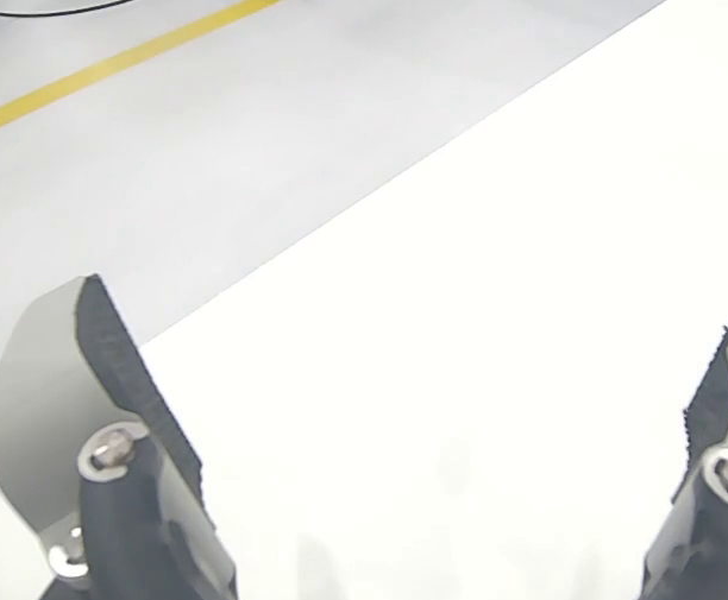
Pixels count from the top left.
What distance is point (x=496, y=13) from the camera at (centimetres)? -> Approximately 175.3 centimetres
How far back is point (x=50, y=267) relative to point (x=606, y=48), as seen by the camera (centimetres)? -> Approximately 73.4 centimetres
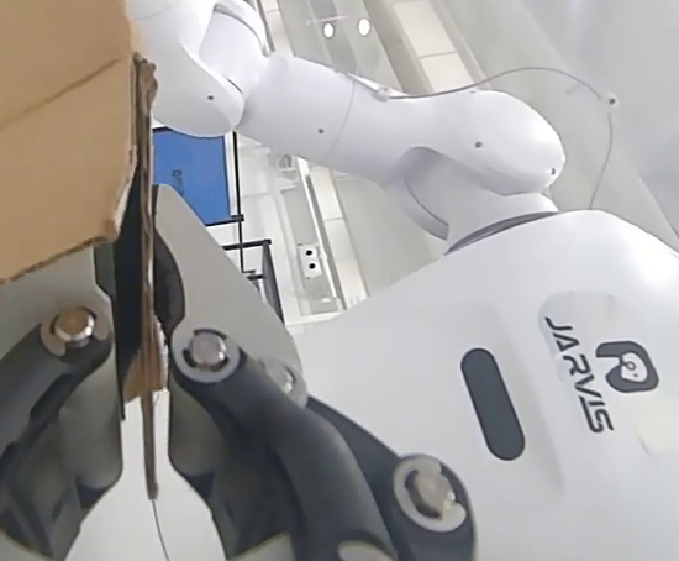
What distance is point (x=337, y=441) from the camera at (centimetres)? -> Approximately 8.4 centimetres
How far back is point (x=519, y=40) relative to point (x=187, y=534), as seen by the camera (centimetres)? -> Approximately 469.5 centimetres
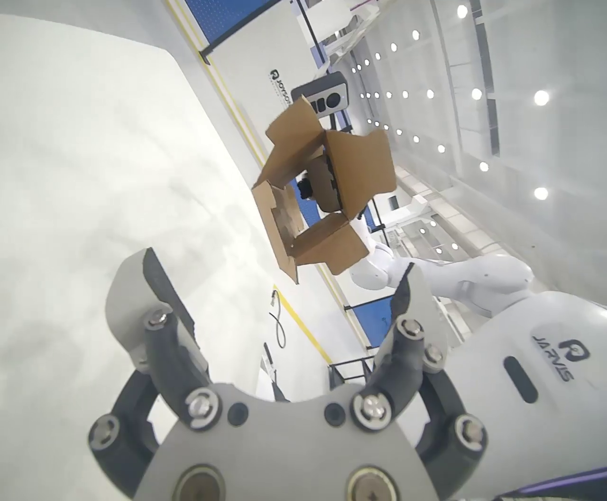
What distance is point (x=424, y=357) from the camera at (centimetres)? -> Approximately 7.3 centimetres
How far back is point (x=102, y=78) relative to point (x=218, y=481), as seen by the camera (centimetres)? -> Approximately 25.4 centimetres
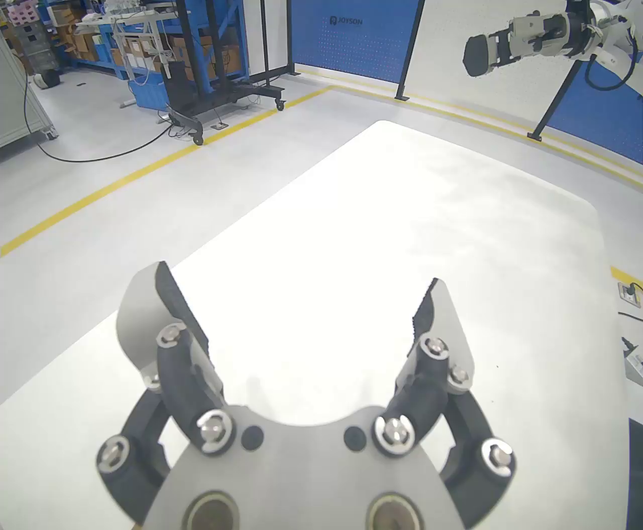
What distance is point (x=60, y=195) from the camera at (centimetres)? -> Approximately 141.0 centimetres
How far back is point (x=307, y=68) relative to point (x=389, y=10), as seen by the camera (centimetres)? -> Approximately 86.6 centimetres
